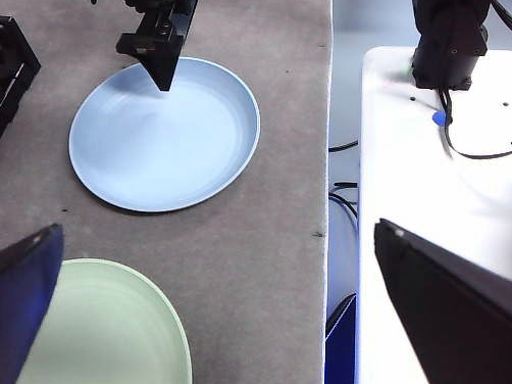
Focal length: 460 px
**Looking down the gripper's axis, how far ahead of the tips is the blue plate @ column 163, row 136? [centimeters]**
35.9 centimetres.

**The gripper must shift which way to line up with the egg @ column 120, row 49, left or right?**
I can't answer that: there isn't an egg in the photo.

